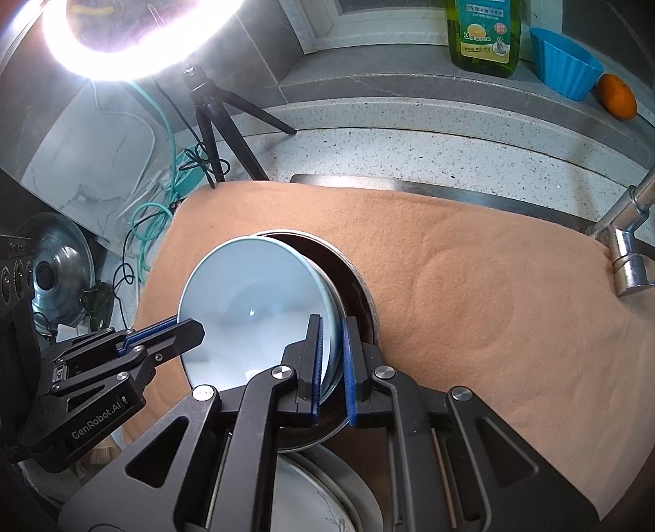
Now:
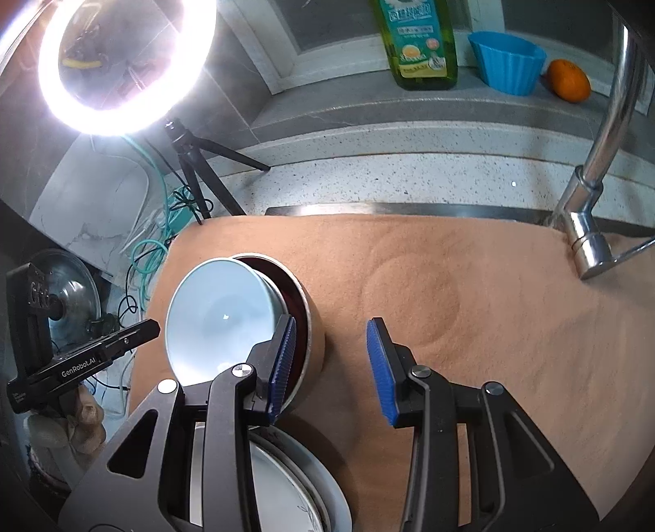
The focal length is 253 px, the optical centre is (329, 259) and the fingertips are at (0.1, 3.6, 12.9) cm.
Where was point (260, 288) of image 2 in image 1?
[310, 277]
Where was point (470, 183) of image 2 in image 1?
[517, 178]
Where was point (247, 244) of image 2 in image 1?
[271, 215]
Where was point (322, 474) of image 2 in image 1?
[358, 486]
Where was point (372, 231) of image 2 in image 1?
[425, 215]
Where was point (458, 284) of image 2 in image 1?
[513, 285]
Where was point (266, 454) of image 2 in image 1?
[297, 469]
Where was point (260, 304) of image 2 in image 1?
[303, 294]
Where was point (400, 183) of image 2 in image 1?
[447, 166]
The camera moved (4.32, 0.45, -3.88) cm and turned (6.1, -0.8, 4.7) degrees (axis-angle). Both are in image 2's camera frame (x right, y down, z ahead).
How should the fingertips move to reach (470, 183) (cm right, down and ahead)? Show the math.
Match in image 1: (517, 178)
Lens distortion: too large to triangulate
Depth by eye ≈ 27.7 cm
Right of the camera ≈ 18.1 cm
Down from the camera ≈ -9.6 cm
Offset = (right, down, depth) − fingertips = (18.1, -9.6, 27.7) − (0.1, 3.6, 12.9) = (18.0, -13.2, 14.8) cm
Is that point where the fingertips would close? no
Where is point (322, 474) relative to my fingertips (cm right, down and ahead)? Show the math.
Match in image 1: (358, 486)
Lens distortion: too large to triangulate
Depth by eye ≈ 14.5 cm
Right of the camera ≈ -0.5 cm
Down from the camera ≈ 17.0 cm
Offset = (right, down, depth) − fingertips = (-0.5, 17.0, 14.5) − (0.1, 3.6, 12.9) = (-0.6, 13.4, 1.6) cm
Is that point where the fingertips would close? no
